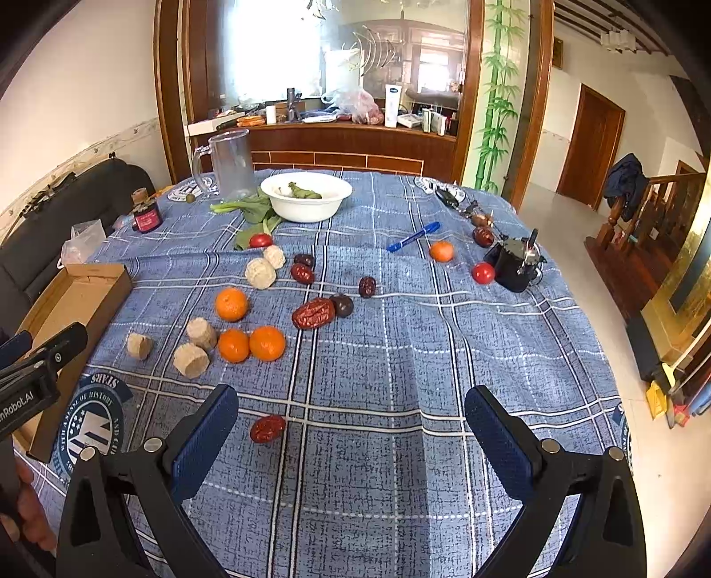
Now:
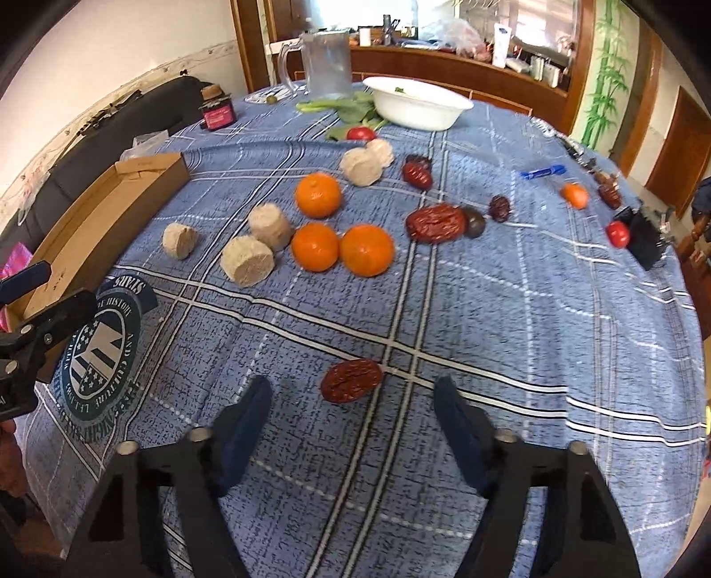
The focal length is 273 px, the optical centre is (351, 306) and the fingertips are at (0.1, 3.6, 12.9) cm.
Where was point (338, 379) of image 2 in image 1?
[258, 429]
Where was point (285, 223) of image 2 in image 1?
[211, 331]
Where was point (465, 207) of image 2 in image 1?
[336, 295]
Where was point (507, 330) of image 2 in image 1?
[371, 379]
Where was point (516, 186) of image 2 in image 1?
[382, 262]
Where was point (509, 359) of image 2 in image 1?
[373, 398]
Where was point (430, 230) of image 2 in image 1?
[308, 321]
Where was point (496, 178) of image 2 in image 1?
[366, 259]
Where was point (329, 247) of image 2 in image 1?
[242, 346]
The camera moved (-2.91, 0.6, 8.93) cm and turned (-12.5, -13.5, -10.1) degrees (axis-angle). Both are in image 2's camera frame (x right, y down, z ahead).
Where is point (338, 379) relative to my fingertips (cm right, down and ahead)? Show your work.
Match in image 1: (258, 429)
Lens distortion: too large to triangulate
Depth ≈ 12.5 cm
Right of the camera = (x − centre x) × depth / focal length = (338 − 351) × 12.5 / 273 = -0.6 cm
Down from the camera = (y − centre y) × depth / focal length = (379 − 306) × 12.5 / 273 = 3.3 cm
From the fingertips = (right, down, depth) − fingertips = (-0.6, 3.3, 12.5) − (0.1, 3.6, 12.9) = (-0.7, -0.3, -0.4) cm
Would closing now pinch that exact spot? yes
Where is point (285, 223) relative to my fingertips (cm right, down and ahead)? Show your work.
Match in image 1: (211, 331)
Lens distortion: too large to triangulate
Depth ≈ 17.6 cm
Right of the camera ≈ -4.5 cm
Down from the camera ≈ -5.6 cm
From the fingertips = (right, down, depth) − fingertips = (-4.5, -5.6, 17.6) − (0.1, 3.6, 12.9) = (-4.6, -9.2, 4.7) cm
Would closing now pinch that exact spot? no
